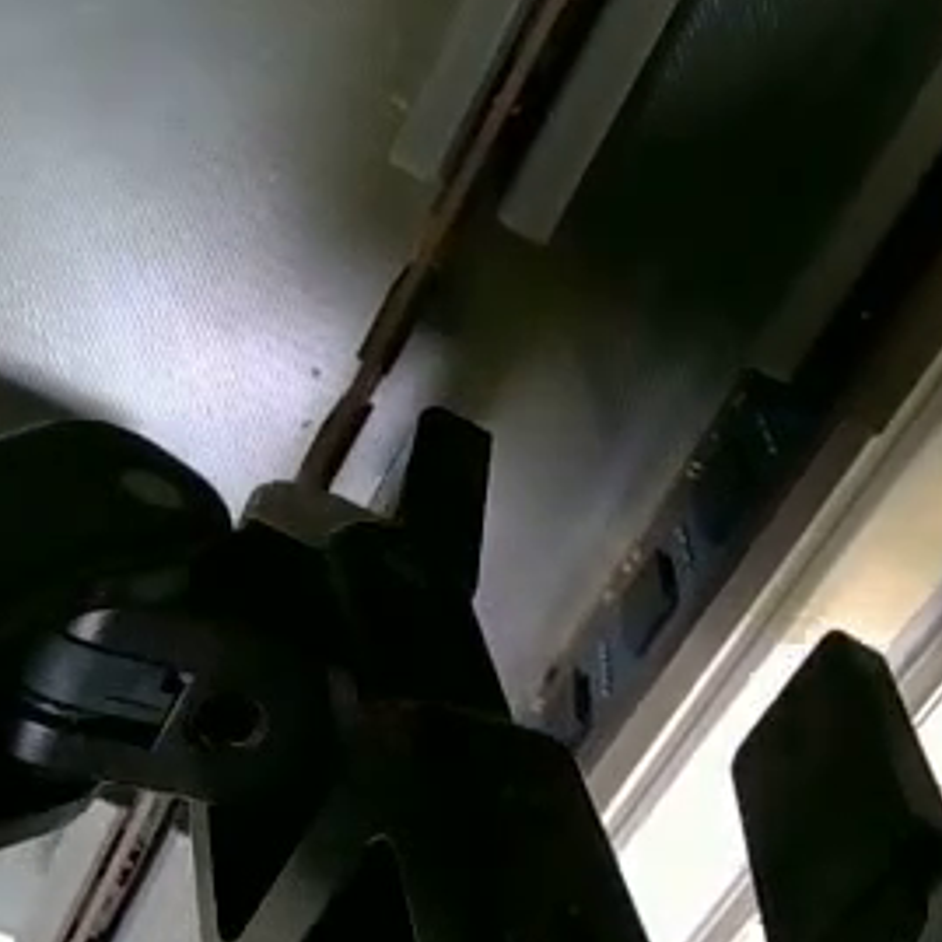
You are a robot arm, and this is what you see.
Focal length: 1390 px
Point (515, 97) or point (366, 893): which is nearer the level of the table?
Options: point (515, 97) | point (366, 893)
point (515, 97)
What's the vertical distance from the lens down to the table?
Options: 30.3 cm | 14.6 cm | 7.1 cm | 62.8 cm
14.6 cm
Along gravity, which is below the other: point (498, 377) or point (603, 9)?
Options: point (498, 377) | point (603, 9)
point (498, 377)
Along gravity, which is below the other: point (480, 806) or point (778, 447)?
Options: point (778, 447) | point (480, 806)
point (778, 447)
